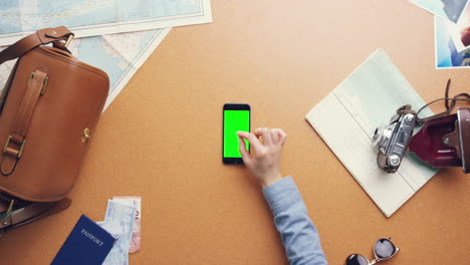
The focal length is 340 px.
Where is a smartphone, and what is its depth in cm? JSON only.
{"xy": [231, 129], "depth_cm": 75.5}
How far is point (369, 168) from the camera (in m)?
0.757
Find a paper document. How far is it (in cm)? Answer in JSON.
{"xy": [360, 127], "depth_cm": 76.4}
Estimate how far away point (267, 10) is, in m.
0.775
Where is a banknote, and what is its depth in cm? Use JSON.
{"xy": [136, 222], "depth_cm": 73.6}
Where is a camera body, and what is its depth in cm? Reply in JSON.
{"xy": [394, 140], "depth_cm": 70.8}
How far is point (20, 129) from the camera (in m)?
0.615
